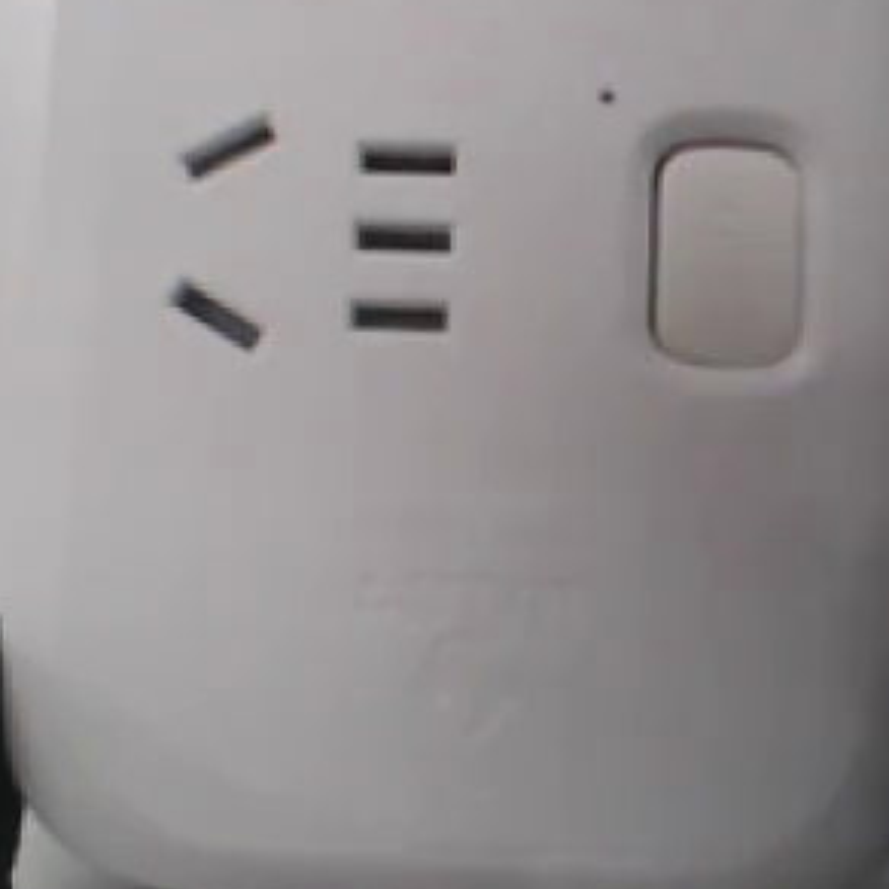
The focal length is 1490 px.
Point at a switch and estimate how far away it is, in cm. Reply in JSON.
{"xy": [726, 199], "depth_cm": 11.4}
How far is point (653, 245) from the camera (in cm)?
11.3
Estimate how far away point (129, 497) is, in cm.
11.1
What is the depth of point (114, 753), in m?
0.108
